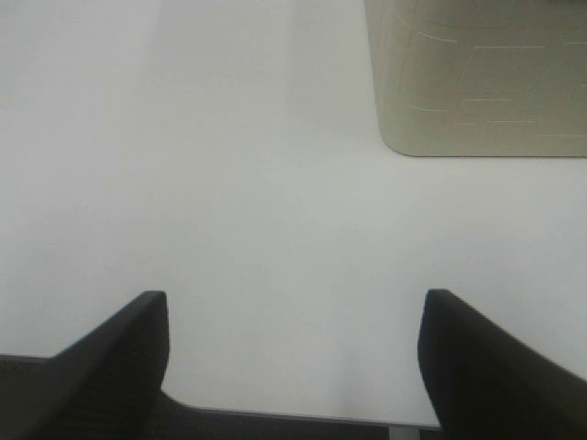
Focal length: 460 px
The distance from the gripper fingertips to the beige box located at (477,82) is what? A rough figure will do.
Right now, the beige box located at (477,82) is 0.27 meters from the gripper tips.
